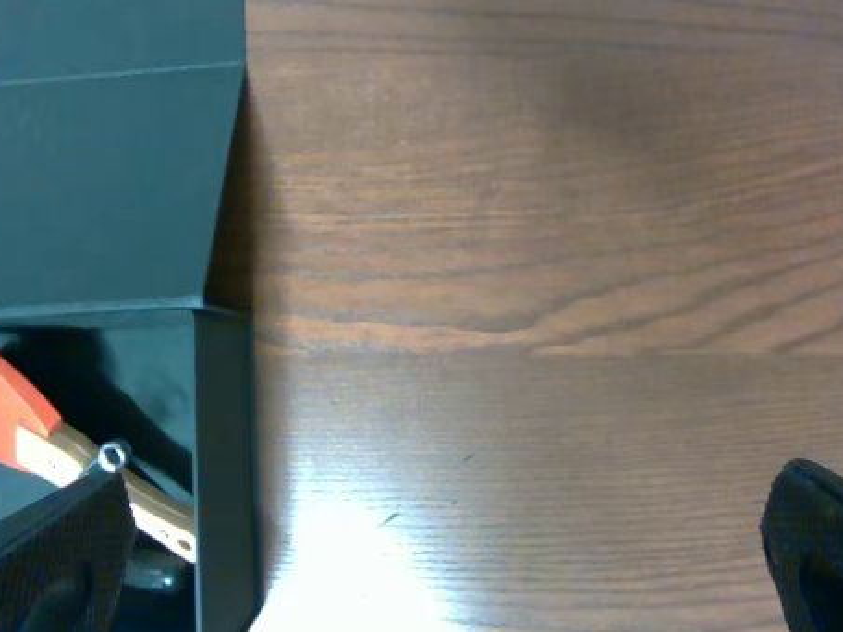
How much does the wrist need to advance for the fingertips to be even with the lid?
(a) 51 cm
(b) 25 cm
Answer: b
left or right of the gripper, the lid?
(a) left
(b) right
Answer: a
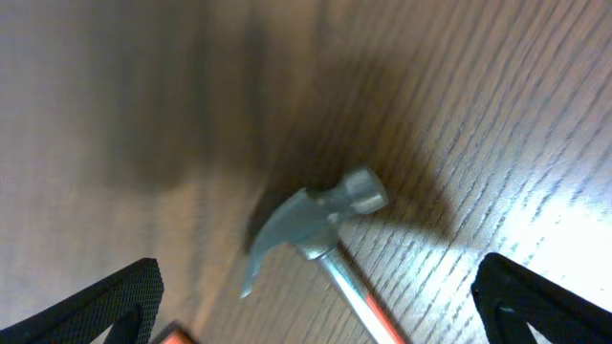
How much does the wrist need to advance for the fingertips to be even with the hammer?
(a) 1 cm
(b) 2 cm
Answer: b
